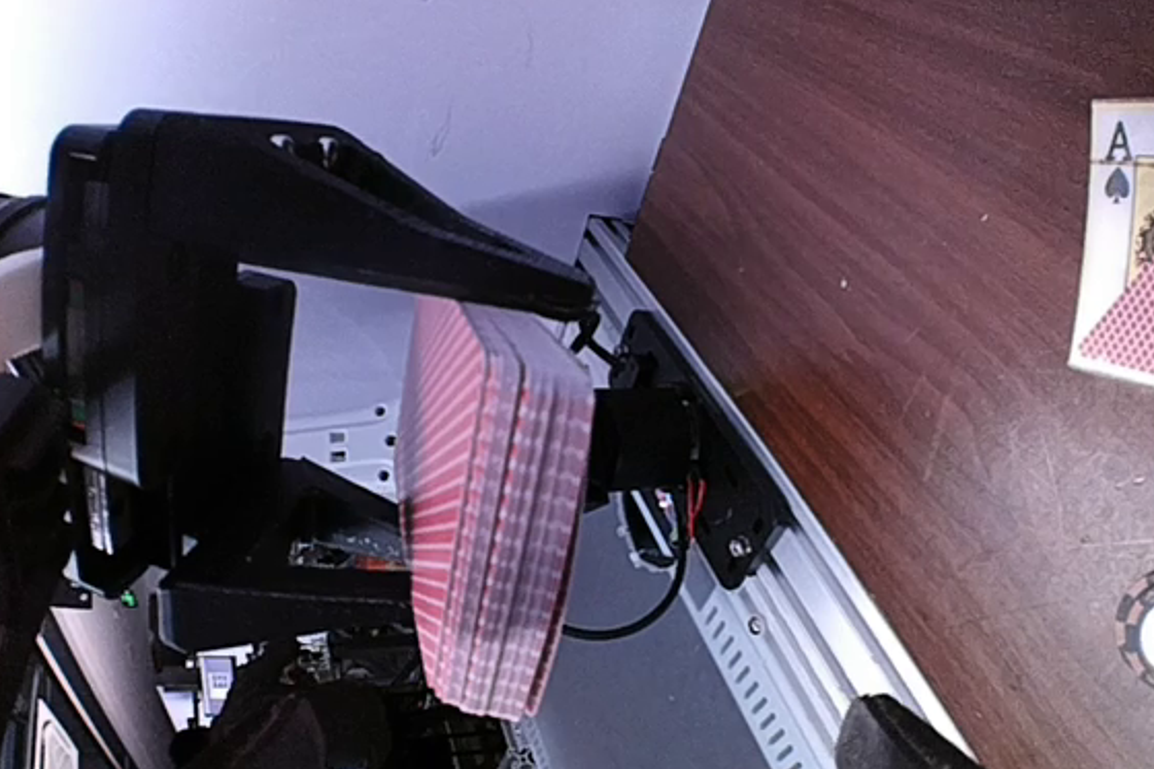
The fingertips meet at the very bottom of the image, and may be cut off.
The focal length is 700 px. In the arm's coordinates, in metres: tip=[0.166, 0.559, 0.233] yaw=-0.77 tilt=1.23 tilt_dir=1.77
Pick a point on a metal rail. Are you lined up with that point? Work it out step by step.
Metal rail: at (806, 629)
Where the gripper would land if lowered straight down: (1150, 562)
Offset right in the image ≈ -0.185 m
Offset up in the image ≈ -0.043 m
Image right, in the arm's axes = (cos(yaw), sin(yaw)) = (cos(-0.77), sin(-0.77)) = (0.718, -0.696)
Image up, in the arm's axes = (-sin(yaw), cos(yaw)) = (0.696, 0.718)
Move = offset right * image right + offset up * image up = -0.185 * (0.718, -0.696) + (-0.043) * (0.696, 0.718) = (-0.163, 0.098) m
Target = tip + move = (0.166, 0.559) + (-0.163, 0.098) = (0.003, 0.657) m
Distance to move = sqrt((-0.163)^2 + 0.098^2) = 0.190 m
Lined up (within 0.02 m)? 0.190 >= 0.02, so no
